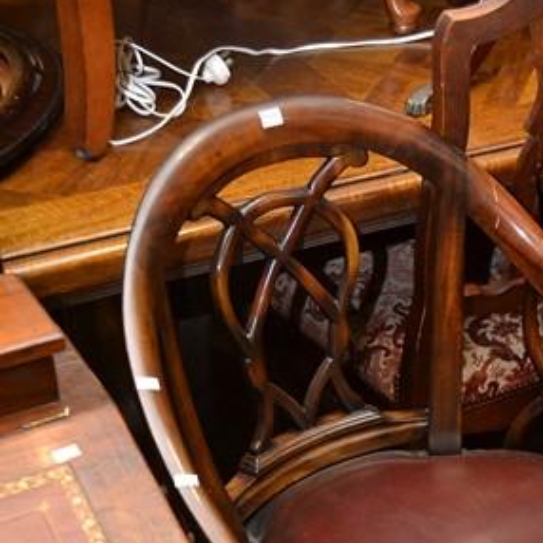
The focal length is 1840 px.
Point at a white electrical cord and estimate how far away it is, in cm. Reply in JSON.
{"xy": [209, 71], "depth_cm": 286.8}
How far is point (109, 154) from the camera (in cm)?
266.7
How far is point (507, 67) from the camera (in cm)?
305.0
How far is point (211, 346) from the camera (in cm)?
297.4
